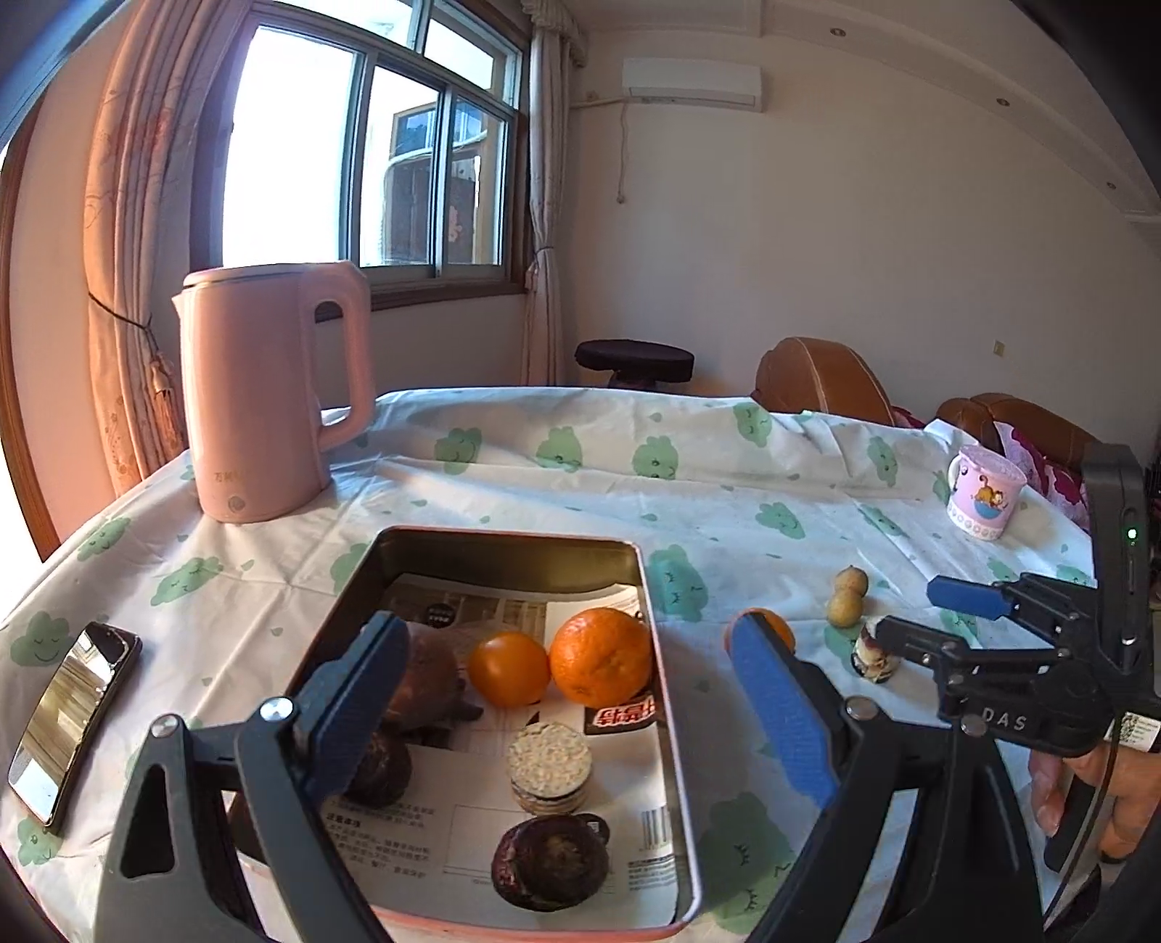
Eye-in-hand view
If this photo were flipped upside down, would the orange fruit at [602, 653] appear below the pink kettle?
no
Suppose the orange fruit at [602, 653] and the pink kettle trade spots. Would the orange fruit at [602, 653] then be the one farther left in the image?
yes
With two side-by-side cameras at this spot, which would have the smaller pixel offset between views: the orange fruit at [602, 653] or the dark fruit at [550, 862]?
the orange fruit
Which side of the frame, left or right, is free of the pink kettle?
right
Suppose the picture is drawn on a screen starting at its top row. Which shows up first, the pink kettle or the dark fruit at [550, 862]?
the pink kettle
